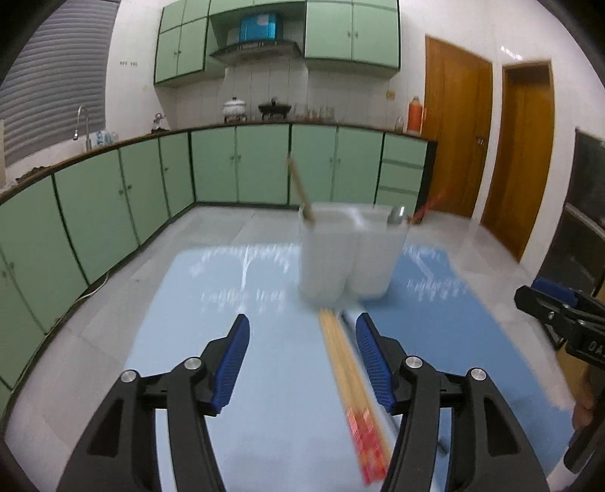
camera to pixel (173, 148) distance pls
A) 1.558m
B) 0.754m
A

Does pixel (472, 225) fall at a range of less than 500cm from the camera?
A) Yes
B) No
A

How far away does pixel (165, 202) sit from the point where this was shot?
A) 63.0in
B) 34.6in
A

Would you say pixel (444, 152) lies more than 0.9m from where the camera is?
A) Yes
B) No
A

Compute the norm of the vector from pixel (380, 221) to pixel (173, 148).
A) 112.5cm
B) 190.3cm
B

